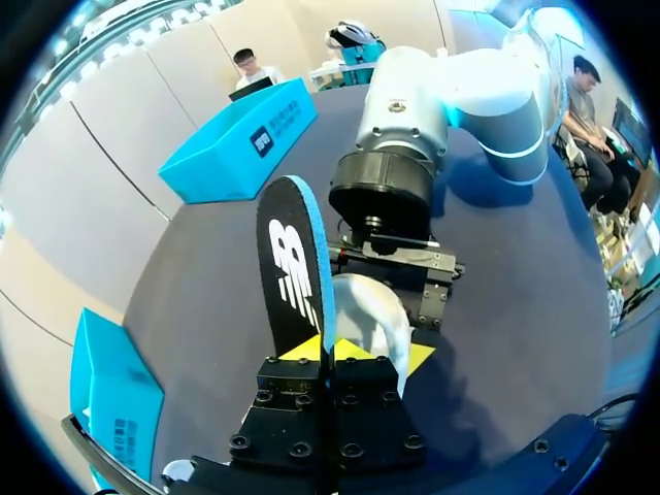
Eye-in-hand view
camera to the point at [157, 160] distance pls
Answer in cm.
118.1
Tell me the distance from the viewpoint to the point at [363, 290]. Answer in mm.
121
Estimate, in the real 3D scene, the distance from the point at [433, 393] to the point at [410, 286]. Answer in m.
0.119
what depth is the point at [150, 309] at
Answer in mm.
351
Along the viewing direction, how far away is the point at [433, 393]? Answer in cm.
15.9
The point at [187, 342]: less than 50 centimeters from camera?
Yes.
